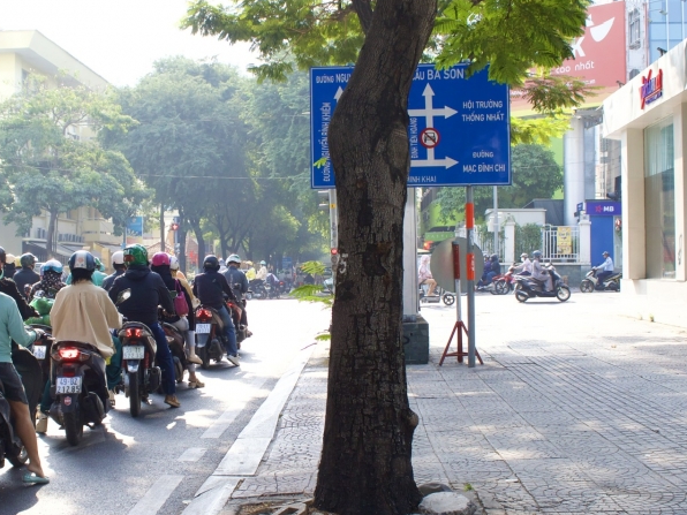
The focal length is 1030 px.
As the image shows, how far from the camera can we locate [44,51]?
4650 centimetres

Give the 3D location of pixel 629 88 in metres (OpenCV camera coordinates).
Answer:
(5.91, -3.52, 21.96)

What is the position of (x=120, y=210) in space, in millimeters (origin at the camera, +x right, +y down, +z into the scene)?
(-9776, -2070, 44253)

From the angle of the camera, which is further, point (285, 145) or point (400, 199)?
point (285, 145)

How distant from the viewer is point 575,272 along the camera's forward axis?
149 ft

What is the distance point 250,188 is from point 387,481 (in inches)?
1944

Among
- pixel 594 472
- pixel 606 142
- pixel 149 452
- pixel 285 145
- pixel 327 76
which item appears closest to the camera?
pixel 594 472

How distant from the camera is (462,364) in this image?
13.3 metres

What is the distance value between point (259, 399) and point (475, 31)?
606 cm

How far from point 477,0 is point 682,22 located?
72.8m

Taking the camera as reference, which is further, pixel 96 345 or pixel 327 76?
pixel 327 76

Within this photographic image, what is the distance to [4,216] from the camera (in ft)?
139

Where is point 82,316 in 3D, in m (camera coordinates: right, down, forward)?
(-2.23, 0.50, 8.60)

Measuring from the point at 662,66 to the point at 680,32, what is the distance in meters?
58.7

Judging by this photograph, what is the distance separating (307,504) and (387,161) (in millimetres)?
1781

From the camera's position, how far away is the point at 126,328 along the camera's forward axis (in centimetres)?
996

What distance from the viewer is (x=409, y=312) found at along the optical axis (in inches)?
548

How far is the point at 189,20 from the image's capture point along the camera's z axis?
631 inches

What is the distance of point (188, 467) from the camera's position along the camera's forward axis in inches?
298

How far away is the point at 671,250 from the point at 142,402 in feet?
45.7

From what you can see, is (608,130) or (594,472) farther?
(608,130)

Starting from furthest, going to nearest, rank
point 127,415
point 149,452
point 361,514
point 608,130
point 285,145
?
1. point 285,145
2. point 608,130
3. point 127,415
4. point 149,452
5. point 361,514

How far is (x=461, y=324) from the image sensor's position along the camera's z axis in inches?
524
